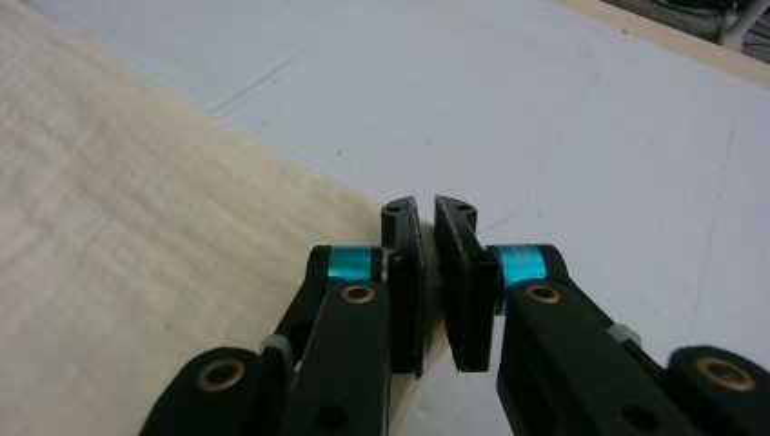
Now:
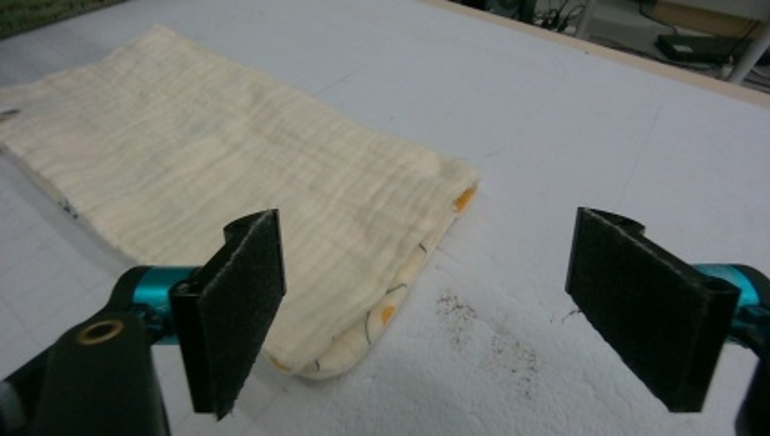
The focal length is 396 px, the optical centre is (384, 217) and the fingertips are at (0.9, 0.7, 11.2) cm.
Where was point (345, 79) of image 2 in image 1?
[271, 76]
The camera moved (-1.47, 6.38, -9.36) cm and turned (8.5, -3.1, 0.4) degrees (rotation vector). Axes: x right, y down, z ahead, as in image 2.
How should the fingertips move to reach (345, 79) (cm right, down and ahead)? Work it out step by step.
Match in image 1: (271, 76)
Lens distortion: small
With the camera's turn undone = (271, 76) rotated by (-8.5, 3.1, -0.4) degrees = (297, 141)
Shift in y = 141 − 79 = 62 px
Pixels from centre = 141 − 217 = -76 px
Depth = (focal length × move down − pixels from centre × move ahead) ÷ shift = (396 × 6.38 − (-76) × (-9.36)) ÷ 62 = (2526.48 − 711.36) ÷ 62 = 1815.12 ÷ 62 = 29.3 cm
Right of the camera = (x − centre x) × depth ÷ focal length = (345 − 384) × 29.3 ÷ 396 = -2.9 cm
Down from the camera = (y − centre y) × depth ÷ focal length = (79 − 217) × 29.3 ÷ 396 = -10.2 cm
Offset = (right, down, depth) − fingertips = (-2.9, -10.2, 29.3) − (0.9, 0.7, 11.2) = (-3.8, -10.9, 18.1) cm
Between the fingers? no
